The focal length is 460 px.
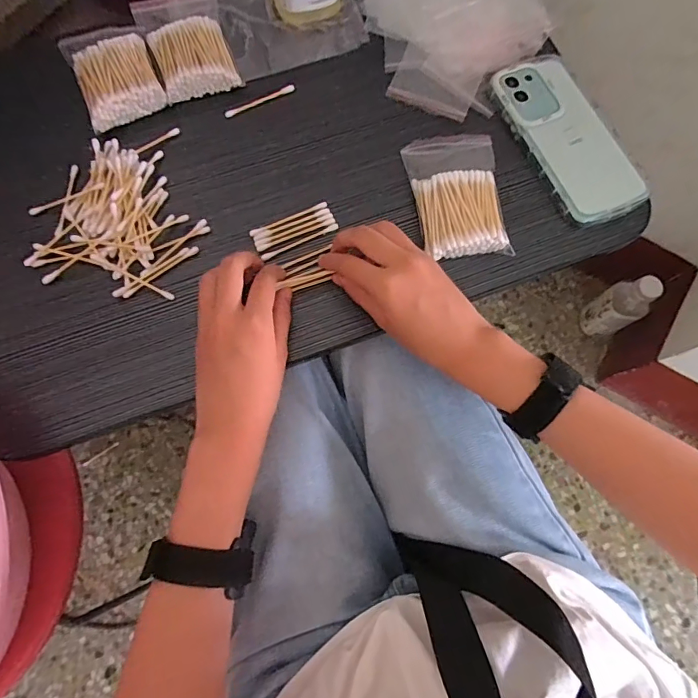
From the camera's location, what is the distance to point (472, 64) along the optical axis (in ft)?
1.38

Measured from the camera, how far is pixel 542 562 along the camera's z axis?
1.147 feet

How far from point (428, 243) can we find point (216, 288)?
0.17 meters

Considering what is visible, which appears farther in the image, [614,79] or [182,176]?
[614,79]

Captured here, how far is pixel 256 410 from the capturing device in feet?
1.01

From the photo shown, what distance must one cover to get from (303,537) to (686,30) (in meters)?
0.66

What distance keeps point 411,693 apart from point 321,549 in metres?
0.12

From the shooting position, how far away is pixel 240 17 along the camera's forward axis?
438mm

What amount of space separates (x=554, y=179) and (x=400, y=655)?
1.289ft

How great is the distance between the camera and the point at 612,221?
39.4cm

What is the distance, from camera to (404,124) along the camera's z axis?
41.8 centimetres

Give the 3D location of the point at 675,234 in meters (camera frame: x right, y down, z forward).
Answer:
(0.501, -0.176, 0.700)

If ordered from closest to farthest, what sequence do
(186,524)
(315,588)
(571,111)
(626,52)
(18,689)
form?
(186,524) < (315,588) < (571,111) < (626,52) < (18,689)

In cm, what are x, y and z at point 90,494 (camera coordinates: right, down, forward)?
(-45.6, 25.7, 80.5)

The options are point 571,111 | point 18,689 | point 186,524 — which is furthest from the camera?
point 18,689

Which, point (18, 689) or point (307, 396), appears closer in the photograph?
point (307, 396)

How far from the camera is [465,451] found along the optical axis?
1.238ft

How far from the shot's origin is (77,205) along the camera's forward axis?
38.5cm

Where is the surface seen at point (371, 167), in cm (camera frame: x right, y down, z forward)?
(2.0, -16.4, 41.0)

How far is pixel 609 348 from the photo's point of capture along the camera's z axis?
0.88 meters

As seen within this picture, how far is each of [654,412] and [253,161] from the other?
0.81 m

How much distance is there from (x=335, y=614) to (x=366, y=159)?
1.270 feet

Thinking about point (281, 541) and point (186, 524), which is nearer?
point (186, 524)
